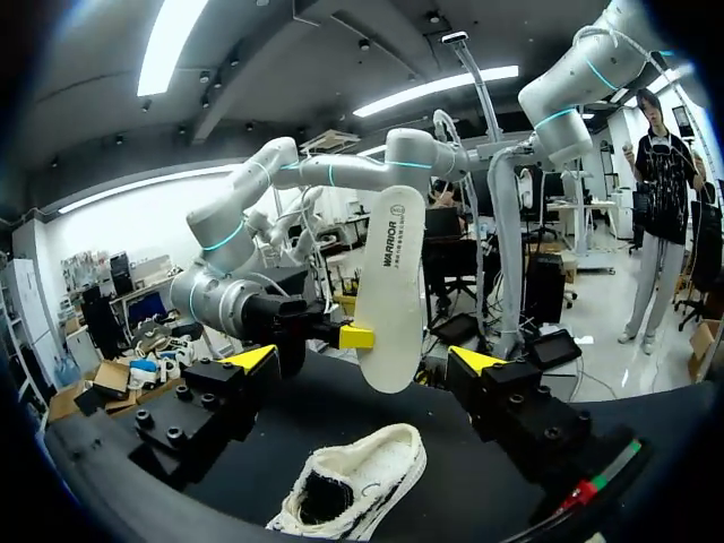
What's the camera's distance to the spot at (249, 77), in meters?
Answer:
1.94 meters
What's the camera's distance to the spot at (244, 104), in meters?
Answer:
3.09 meters
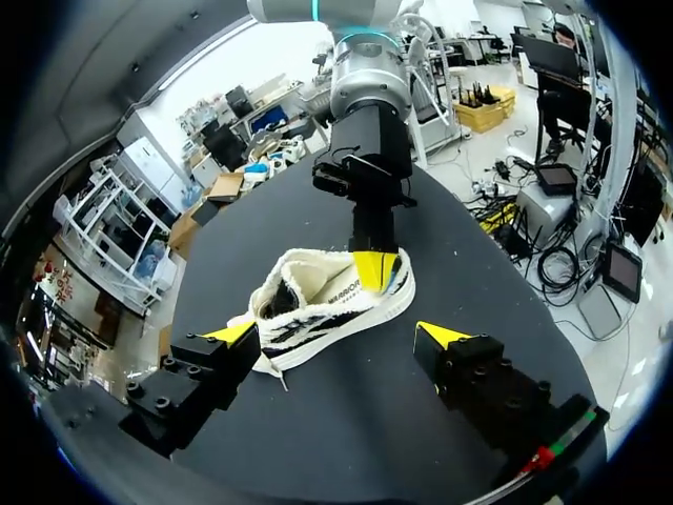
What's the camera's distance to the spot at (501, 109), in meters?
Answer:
1.44 meters
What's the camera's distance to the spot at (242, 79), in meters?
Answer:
3.12 meters
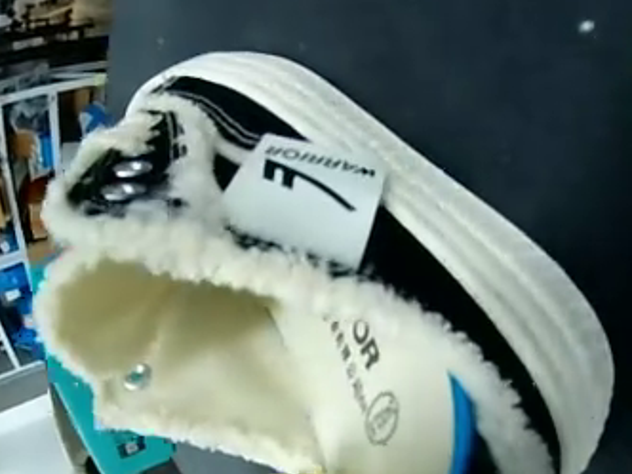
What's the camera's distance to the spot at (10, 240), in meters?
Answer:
2.27 meters
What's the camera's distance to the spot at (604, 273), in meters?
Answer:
0.08 meters
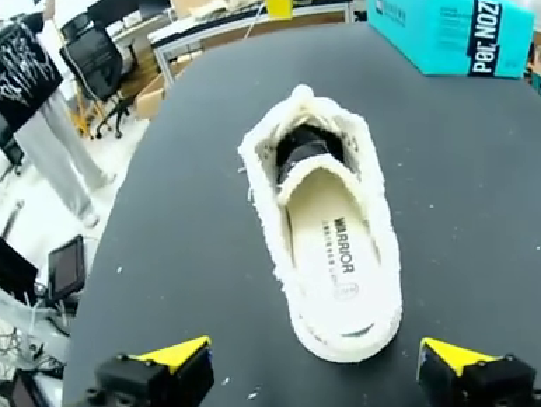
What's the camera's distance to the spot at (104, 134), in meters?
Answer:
2.44 meters
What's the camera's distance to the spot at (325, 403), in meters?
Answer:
0.16 meters
